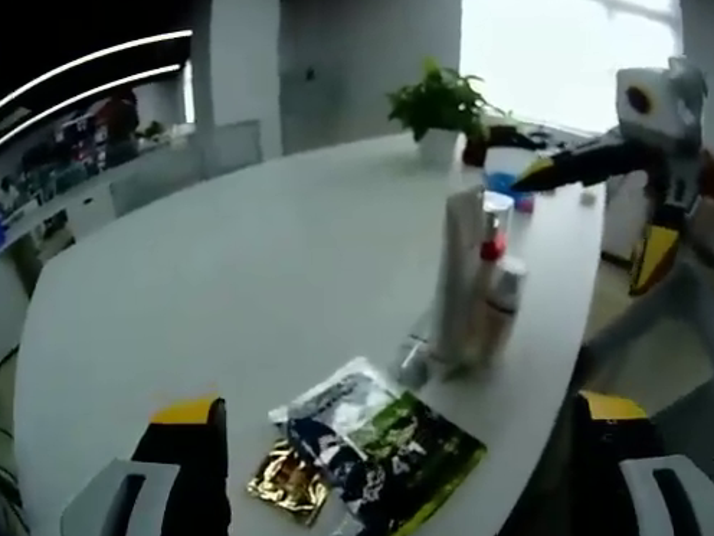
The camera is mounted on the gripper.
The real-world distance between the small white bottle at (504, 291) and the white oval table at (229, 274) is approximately 16 in.
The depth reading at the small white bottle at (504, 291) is 9 in.
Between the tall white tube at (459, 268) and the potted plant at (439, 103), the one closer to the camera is the tall white tube.
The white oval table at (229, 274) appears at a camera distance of 18 in.
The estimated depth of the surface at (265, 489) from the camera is 7 in.
